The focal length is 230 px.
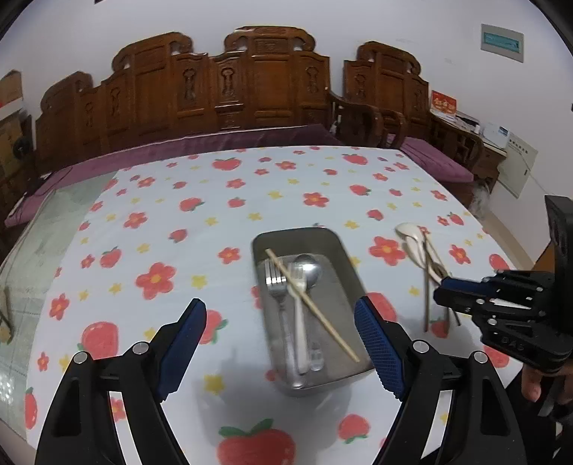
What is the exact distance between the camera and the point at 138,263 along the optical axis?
329mm

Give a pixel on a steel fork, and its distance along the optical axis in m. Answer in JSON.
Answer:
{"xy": [277, 285], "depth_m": 0.312}

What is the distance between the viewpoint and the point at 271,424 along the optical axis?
0.179 m

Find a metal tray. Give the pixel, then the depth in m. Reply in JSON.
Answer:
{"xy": [340, 252], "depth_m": 0.315}

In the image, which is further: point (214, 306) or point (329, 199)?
point (329, 199)

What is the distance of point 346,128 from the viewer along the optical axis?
103.8 centimetres

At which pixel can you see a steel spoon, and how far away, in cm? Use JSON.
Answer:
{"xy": [309, 268], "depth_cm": 31.5}

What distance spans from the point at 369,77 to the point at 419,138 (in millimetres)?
584

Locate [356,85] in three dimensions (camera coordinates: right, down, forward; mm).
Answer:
(441, -928, 1198)

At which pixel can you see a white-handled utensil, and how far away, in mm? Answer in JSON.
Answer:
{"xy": [300, 334], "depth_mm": 251}

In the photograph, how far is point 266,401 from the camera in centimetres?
19.9

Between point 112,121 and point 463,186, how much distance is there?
6.861ft

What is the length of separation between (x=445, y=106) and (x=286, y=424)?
2.038m

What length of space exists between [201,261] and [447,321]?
0.397 m

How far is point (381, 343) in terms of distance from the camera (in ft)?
0.273

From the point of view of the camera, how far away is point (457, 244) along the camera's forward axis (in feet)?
1.324

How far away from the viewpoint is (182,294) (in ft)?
0.966

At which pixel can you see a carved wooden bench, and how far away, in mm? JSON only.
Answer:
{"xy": [244, 83], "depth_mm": 1086}

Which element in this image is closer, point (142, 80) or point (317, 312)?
point (317, 312)

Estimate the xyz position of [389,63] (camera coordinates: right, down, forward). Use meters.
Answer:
(0.693, -1.135, 1.119)

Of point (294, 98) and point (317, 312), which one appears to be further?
point (294, 98)

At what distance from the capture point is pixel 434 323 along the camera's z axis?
0.884 feet
